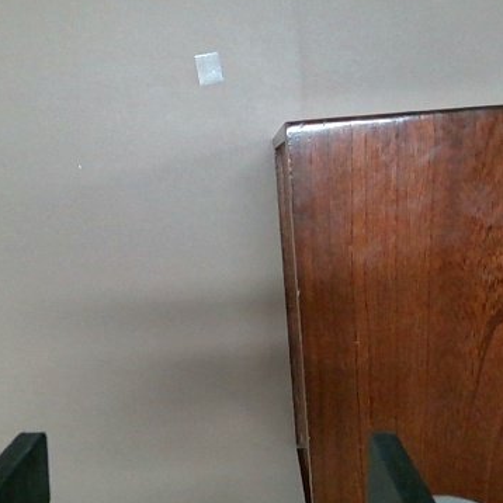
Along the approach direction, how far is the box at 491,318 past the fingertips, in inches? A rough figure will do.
About 8 in, forward only.
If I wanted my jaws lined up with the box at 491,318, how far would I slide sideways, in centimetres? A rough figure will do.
18 cm right to line up with the box at 491,318.
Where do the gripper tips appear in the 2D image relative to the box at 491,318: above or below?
The gripper tips appear below the box at 491,318 in the 2D image.
